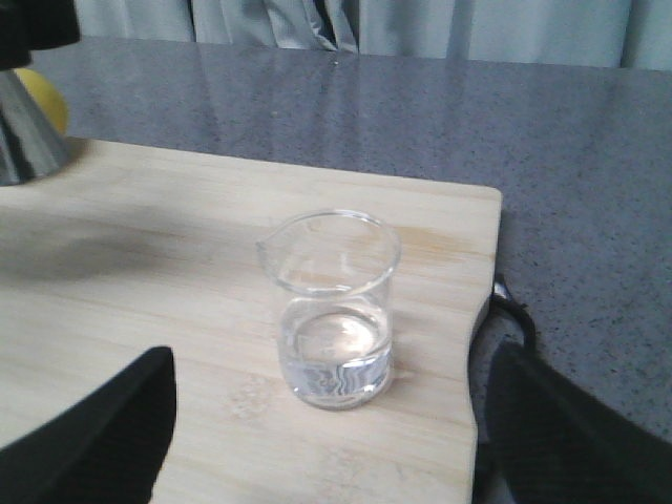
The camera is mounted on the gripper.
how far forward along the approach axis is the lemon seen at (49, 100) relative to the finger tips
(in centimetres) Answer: Something like 26.9 centimetres.
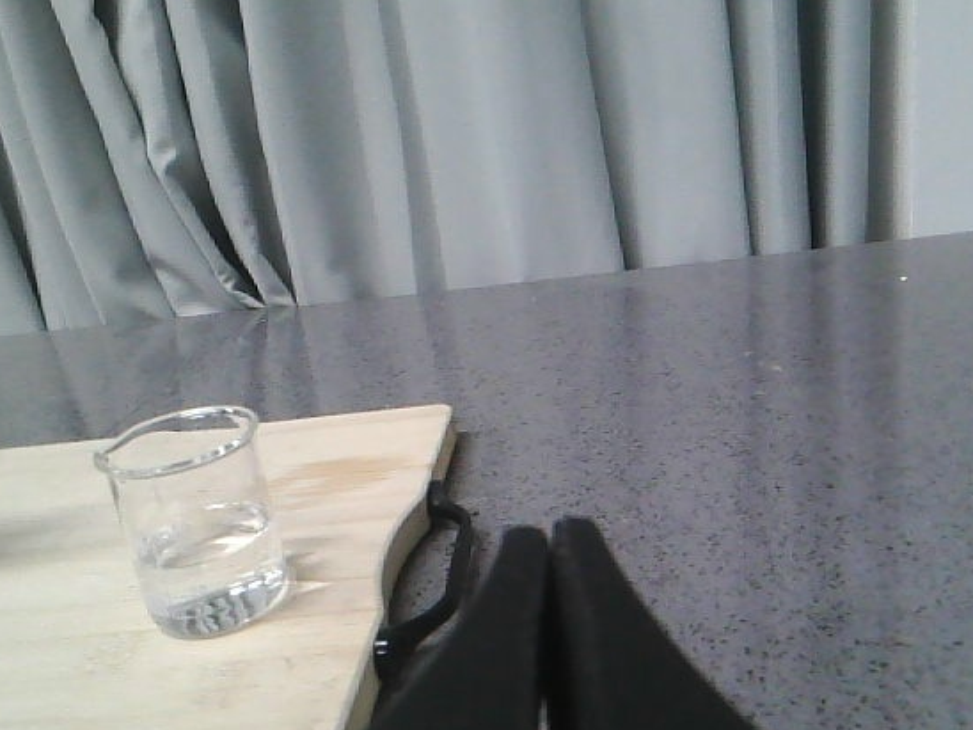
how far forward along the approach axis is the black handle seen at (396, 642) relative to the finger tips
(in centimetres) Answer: Something like 12.3 centimetres.
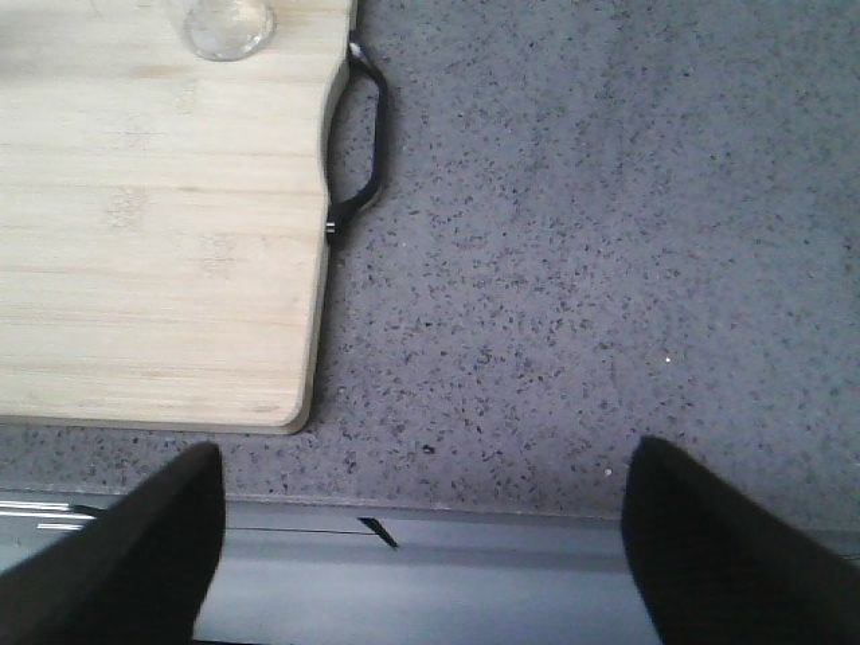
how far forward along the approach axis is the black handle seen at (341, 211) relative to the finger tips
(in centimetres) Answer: Something like 17.9 centimetres.
